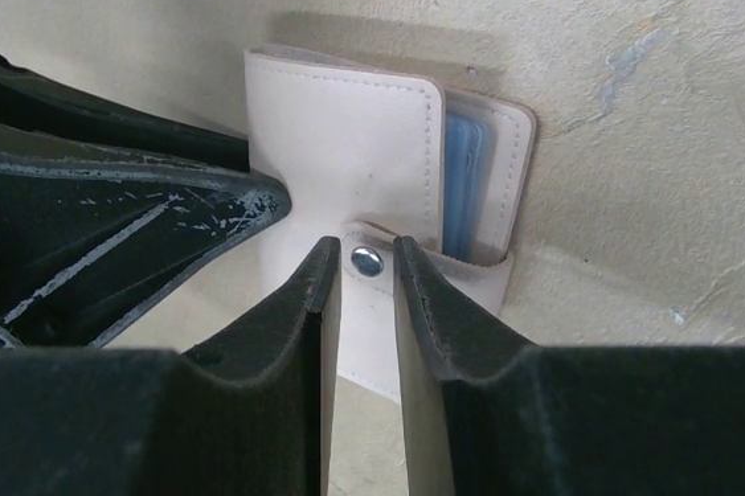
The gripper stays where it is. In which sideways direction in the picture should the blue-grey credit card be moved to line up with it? Left.
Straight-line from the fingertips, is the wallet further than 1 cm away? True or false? True.
